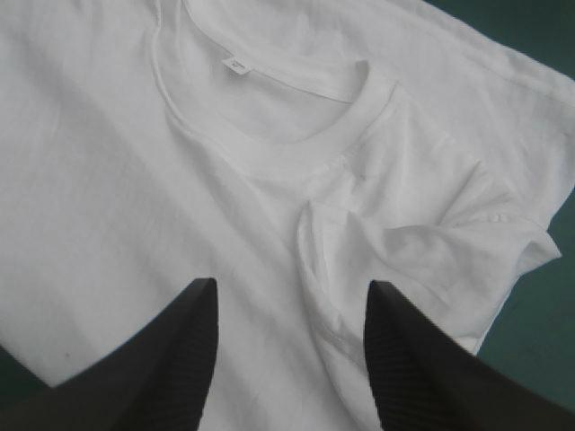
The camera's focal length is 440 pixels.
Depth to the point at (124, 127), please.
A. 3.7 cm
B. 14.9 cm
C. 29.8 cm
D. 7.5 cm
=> C
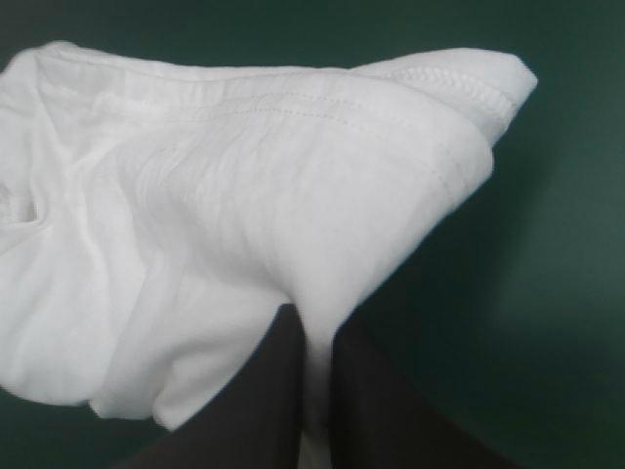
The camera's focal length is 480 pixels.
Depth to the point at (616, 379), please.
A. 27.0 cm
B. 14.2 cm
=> B
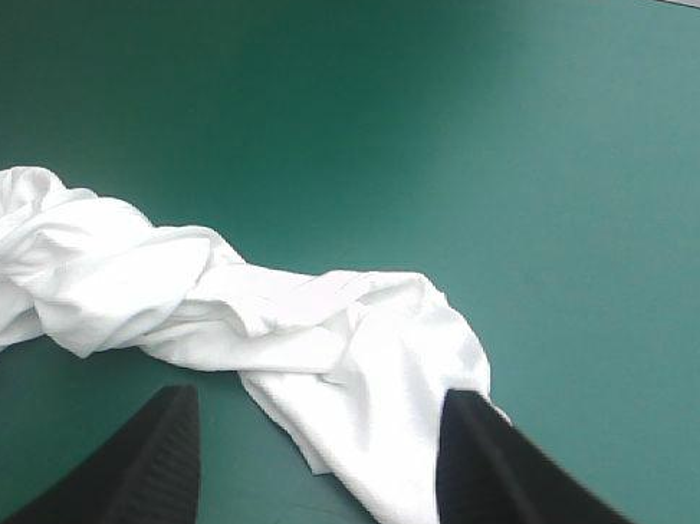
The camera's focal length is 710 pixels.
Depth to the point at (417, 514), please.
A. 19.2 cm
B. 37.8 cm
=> B
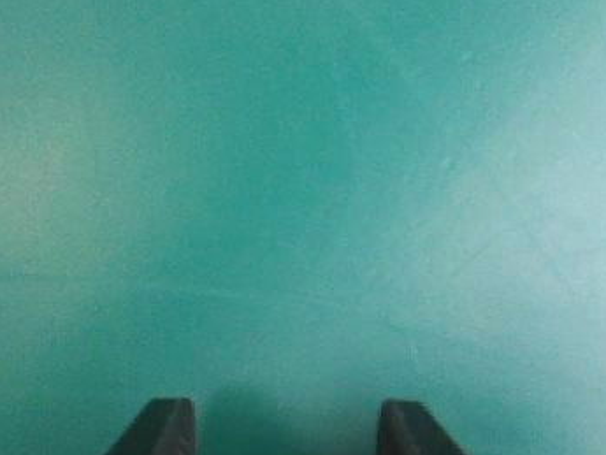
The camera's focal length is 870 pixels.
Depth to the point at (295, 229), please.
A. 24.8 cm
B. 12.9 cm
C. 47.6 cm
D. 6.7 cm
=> B
